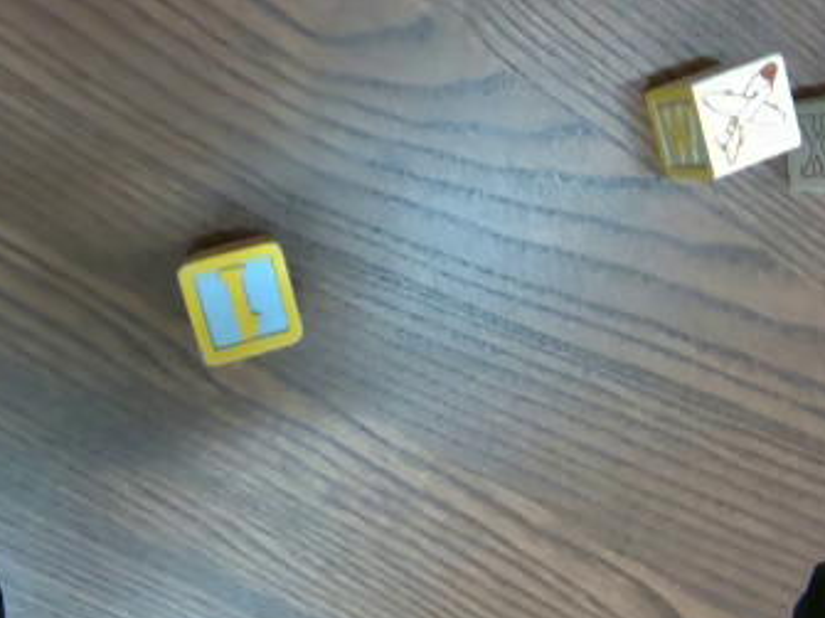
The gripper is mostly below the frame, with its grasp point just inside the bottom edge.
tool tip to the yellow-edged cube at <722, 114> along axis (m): 0.171
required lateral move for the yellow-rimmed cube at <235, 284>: left
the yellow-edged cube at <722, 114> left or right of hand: right
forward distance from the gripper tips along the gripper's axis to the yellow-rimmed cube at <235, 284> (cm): 13.6
